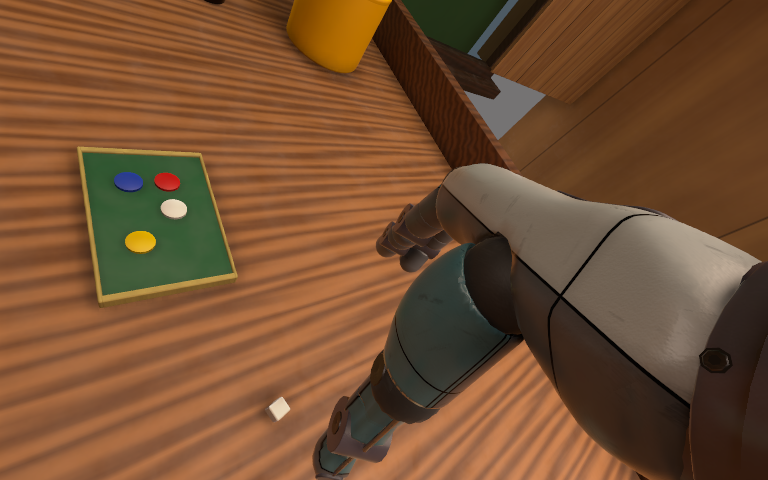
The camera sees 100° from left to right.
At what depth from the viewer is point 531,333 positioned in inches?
3.19

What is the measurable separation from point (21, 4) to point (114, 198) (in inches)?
13.17

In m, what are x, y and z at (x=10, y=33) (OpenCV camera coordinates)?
(-0.463, -0.256, 0.401)

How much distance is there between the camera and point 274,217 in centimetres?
46.6

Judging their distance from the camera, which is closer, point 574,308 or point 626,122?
point 574,308

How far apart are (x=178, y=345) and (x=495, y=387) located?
45.1cm

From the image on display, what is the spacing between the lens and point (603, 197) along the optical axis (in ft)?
6.93

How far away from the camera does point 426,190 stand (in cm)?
70.9

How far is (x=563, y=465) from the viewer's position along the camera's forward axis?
0.51m

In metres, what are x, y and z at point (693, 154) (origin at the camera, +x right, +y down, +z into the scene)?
(1.696, -0.469, 1.773)

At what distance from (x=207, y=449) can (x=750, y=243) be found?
2.45 meters

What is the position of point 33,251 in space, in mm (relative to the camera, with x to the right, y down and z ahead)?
(-330, 11, 305)

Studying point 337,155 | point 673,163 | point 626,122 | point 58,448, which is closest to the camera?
point 58,448

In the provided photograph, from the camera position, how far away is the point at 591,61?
1830mm

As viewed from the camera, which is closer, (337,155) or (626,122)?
(337,155)

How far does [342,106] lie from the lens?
0.71 m

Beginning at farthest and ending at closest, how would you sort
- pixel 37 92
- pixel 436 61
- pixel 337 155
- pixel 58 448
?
pixel 436 61 → pixel 337 155 → pixel 37 92 → pixel 58 448

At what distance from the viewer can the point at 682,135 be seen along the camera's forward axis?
1.80 meters

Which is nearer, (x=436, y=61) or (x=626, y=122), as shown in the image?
(x=436, y=61)

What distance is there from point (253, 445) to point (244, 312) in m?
0.14

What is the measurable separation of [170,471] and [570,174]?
2.54 metres

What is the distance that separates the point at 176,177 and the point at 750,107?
2463 millimetres

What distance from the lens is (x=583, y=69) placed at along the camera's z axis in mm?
1869
